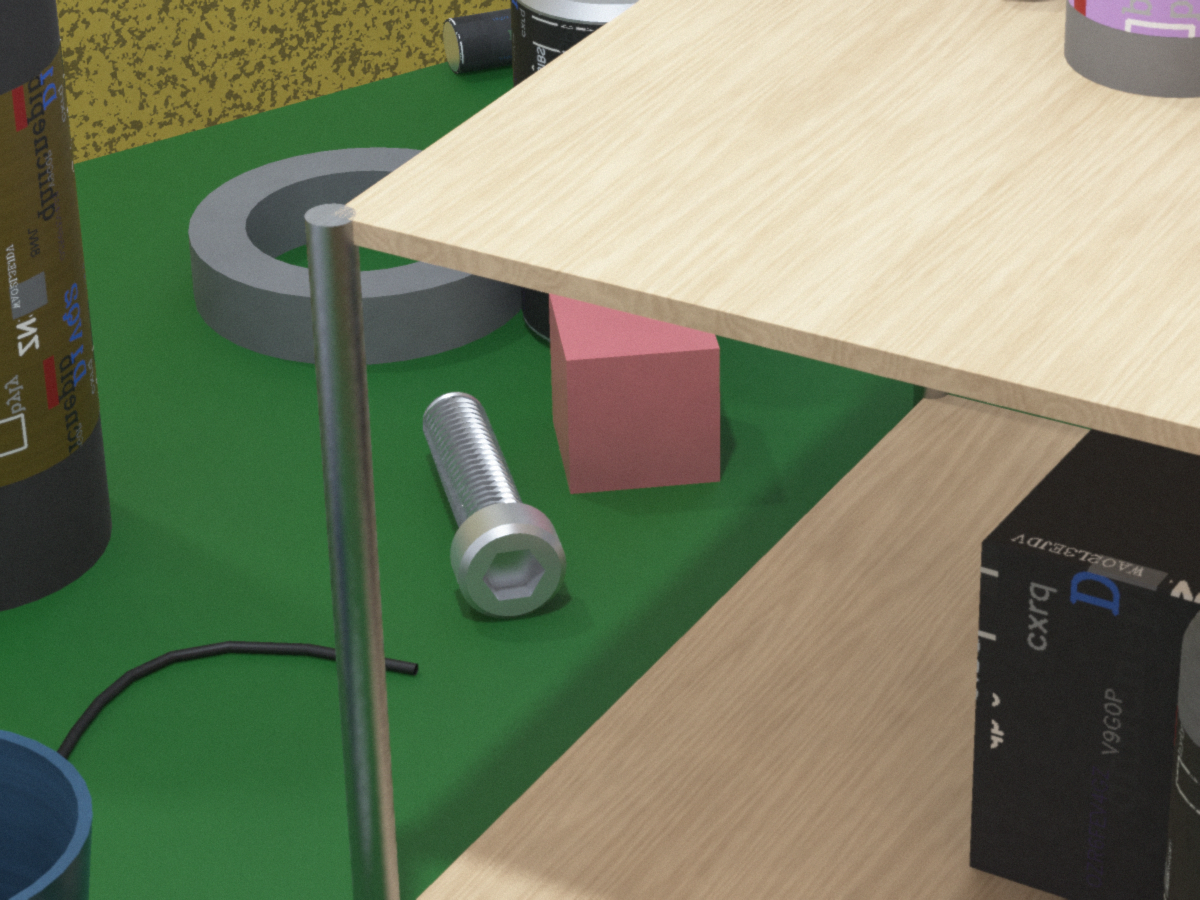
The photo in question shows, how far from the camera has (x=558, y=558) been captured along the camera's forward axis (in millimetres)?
972

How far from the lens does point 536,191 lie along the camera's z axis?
29.83 inches

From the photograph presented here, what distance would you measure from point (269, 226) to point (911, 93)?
0.418 m

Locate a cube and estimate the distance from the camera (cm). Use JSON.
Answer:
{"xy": [632, 399], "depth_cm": 102.7}

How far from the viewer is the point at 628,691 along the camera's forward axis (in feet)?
3.074

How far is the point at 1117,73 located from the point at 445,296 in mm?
359

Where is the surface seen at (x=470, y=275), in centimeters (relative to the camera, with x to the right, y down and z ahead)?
(-4.1, -5.6, 111.4)

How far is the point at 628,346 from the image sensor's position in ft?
3.360

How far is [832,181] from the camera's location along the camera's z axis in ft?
2.489

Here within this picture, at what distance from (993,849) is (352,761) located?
0.163m

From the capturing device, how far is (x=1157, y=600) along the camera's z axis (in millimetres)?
798

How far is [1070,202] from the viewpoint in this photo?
0.747m

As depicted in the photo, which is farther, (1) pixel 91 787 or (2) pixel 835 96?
(1) pixel 91 787

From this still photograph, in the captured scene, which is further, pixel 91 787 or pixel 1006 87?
pixel 91 787

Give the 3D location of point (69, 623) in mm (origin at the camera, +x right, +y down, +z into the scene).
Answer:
(-150, 49, 984)

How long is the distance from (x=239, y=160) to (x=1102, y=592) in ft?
1.727

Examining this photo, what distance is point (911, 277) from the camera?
2.356ft

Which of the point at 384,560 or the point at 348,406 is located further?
the point at 384,560
